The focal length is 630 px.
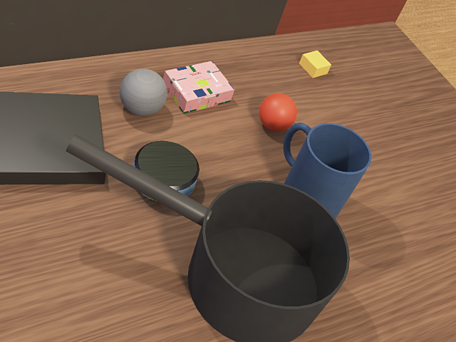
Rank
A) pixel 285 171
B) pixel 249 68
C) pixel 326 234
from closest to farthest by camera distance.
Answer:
pixel 326 234 → pixel 285 171 → pixel 249 68

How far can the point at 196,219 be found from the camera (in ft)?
2.278

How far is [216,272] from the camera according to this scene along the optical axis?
2.135 ft

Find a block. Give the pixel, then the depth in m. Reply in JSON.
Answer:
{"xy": [315, 64], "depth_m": 1.049}

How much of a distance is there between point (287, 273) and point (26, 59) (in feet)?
2.718

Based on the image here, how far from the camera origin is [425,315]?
0.795m

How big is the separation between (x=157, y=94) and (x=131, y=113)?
61mm

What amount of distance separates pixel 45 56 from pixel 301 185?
769 millimetres

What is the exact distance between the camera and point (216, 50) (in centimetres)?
104.3

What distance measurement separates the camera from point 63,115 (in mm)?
830

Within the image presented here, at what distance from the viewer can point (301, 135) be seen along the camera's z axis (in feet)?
3.140

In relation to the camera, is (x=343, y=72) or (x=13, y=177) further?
(x=343, y=72)

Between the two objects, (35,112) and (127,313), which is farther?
(35,112)

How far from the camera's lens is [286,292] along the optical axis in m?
0.761

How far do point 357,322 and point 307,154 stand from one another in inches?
8.42

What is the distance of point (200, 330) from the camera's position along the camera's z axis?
70.5 centimetres

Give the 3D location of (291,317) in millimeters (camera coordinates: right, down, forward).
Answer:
(67, 154, 656)

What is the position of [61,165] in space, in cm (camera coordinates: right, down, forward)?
(-20.6, -0.7, 77.5)
